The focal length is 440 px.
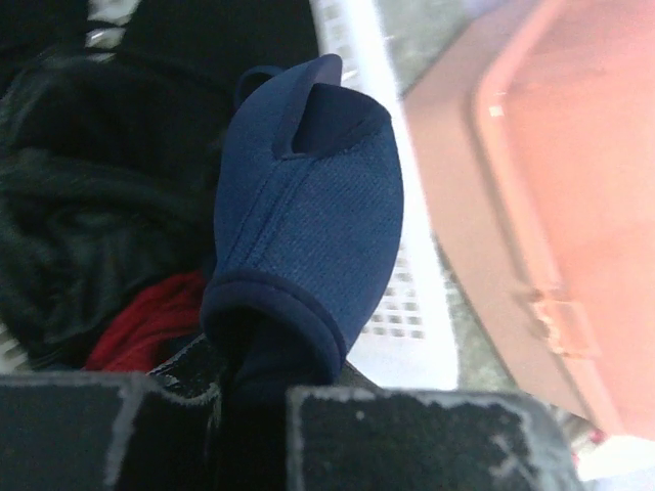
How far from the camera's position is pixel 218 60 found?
230mm

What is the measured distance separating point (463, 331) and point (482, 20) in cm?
31.6

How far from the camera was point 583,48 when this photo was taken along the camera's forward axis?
0.899 ft

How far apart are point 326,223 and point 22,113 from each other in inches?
5.29

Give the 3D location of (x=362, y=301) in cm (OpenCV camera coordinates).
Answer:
(0.8, 1.3, 10.5)

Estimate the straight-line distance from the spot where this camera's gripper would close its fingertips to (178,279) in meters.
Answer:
0.090

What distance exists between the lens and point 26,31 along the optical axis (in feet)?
0.549

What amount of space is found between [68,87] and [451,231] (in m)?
0.325

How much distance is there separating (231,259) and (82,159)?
5.23 inches

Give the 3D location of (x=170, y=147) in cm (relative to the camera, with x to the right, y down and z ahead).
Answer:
(-7.9, -4.9, 21.5)

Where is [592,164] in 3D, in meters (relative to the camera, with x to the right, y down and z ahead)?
(0.160, -0.049, 0.281)

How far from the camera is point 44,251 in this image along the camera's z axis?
0.182 meters

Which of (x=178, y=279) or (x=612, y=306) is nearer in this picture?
(x=178, y=279)

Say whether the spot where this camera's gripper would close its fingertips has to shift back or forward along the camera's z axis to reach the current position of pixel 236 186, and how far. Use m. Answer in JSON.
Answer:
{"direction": "back", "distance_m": 0.037}

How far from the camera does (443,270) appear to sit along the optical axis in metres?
0.463

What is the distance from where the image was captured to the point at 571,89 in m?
0.260

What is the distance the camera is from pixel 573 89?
260 mm

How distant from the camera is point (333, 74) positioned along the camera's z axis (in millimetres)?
146

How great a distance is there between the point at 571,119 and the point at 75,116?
0.265 m

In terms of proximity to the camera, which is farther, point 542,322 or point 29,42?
point 542,322

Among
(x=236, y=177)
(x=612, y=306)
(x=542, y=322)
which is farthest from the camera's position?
(x=542, y=322)

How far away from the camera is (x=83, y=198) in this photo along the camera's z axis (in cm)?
19.1

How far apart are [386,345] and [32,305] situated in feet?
0.708

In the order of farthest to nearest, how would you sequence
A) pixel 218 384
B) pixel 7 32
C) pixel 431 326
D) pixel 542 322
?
pixel 542 322 > pixel 431 326 > pixel 7 32 > pixel 218 384

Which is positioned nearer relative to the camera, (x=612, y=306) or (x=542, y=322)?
(x=612, y=306)

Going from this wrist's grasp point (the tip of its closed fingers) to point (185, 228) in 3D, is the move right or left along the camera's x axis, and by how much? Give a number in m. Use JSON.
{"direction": "left", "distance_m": 0.057}

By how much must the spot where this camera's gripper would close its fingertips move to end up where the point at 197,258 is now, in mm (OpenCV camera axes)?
(-52, -11, 85)
